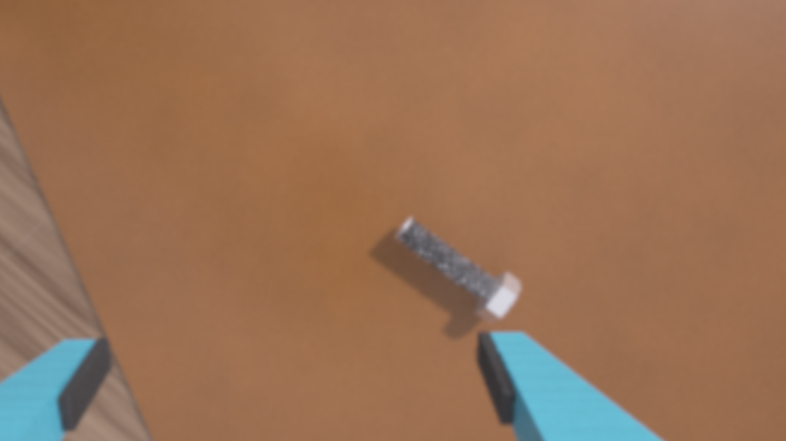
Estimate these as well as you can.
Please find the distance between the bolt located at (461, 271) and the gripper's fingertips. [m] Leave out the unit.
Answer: 0.07
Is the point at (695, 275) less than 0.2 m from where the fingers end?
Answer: yes
